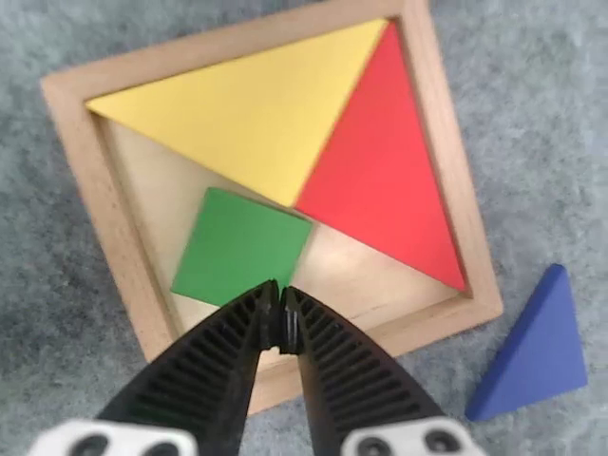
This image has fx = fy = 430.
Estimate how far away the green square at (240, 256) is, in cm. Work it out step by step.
Real size ≈ 3.4 cm
Endpoints: (190, 238), (291, 274)
Size in the image = √((291 − 190)² + (274 − 238)²) = 107 px
Depth = focal length × real size / size in the image = 430 × 3.4 / 107 = 13.7 cm
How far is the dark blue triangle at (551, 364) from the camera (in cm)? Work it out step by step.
Real size ≈ 3.5 cm
Endpoints: (506, 337), (584, 384)
Size in the image = √((584 − 506)² + (384 − 337)²) = 91 px
Depth = focal length × real size / size in the image = 430 × 3.5 / 91 = 16.5 cm
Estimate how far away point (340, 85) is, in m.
0.14
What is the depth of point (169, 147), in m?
0.13
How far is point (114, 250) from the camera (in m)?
0.13
